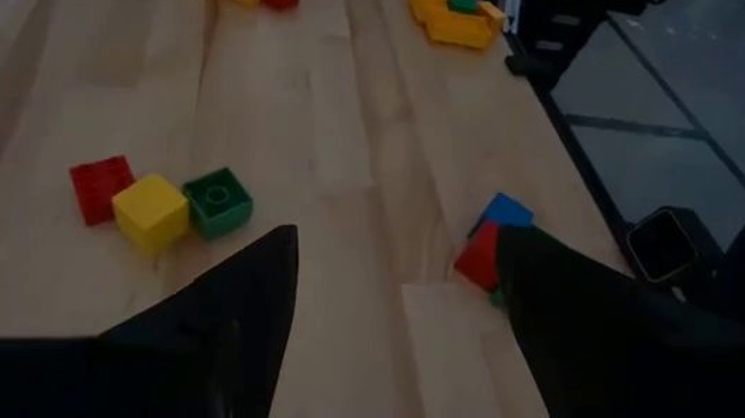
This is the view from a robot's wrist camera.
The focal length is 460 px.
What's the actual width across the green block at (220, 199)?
36 millimeters.
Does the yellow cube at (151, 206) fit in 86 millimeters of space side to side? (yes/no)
Yes.
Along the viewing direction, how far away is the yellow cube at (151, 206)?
256 millimeters.
